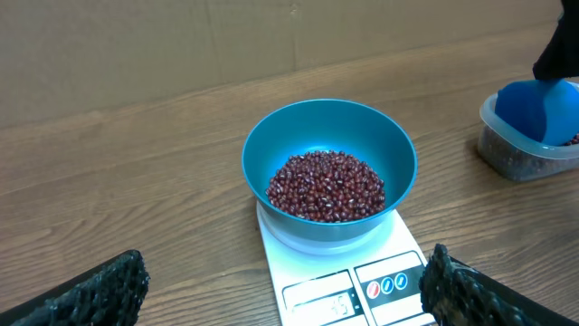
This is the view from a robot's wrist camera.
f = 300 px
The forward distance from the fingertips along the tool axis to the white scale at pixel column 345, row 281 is 133 millimeters.
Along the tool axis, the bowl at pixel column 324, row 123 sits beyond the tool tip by 273 millimeters.
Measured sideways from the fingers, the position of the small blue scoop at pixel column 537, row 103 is 269 millimeters to the right.
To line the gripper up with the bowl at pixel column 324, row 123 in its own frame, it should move 41 millimeters to the right and 42 millimeters down.
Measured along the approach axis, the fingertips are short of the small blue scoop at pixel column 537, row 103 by 243 millimeters.
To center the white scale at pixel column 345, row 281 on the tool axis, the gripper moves 53 millimeters to the right and 153 millimeters down.
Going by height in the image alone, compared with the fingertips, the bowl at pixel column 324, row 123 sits higher.
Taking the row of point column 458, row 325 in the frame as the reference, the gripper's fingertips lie above it.
